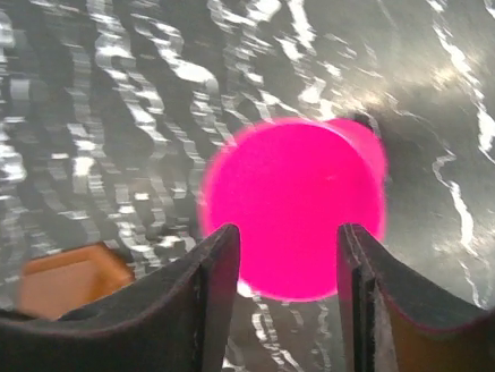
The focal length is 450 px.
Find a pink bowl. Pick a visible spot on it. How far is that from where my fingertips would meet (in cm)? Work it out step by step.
Where the fingertips would meet: pixel (288, 231), depth: about 14.9 cm
Pink bowl: pixel (297, 177), depth: about 20.0 cm
Ahead = object depth - fingertip depth = 20.0 - 14.9 = 5.1 cm
Right of the fingertips: about 0.1 cm
Down from the fingertips: about -1.8 cm
Distance = sqrt(ahead^2 + right^2 + down^2) = sqrt(5.1^2 + 0.1^2 + (-1.8)^2) = 5.4 cm
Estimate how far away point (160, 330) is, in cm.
7.8
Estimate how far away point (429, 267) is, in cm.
36.1
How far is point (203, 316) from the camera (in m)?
0.108
